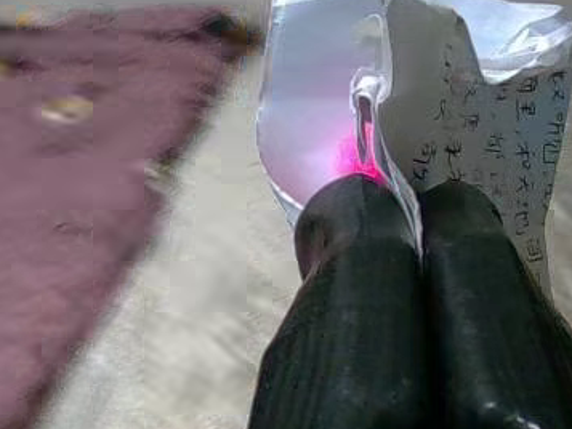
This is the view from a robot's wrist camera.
the point at (98, 162) or the point at (499, 148) in front	point at (499, 148)
the crumpled wrapper at (439, 112) depth (from camera) (cm)	11
nearer the camera, the point at (135, 117) or the point at (239, 306)	point at (239, 306)
the point at (63, 383) z-depth (cm)	63
the point at (52, 346) z distance from camera (cm)	65
range the crumpled wrapper at (439, 112) to the point at (239, 306) (cm)	60
measured depth of the point at (109, 304) (cm)	72
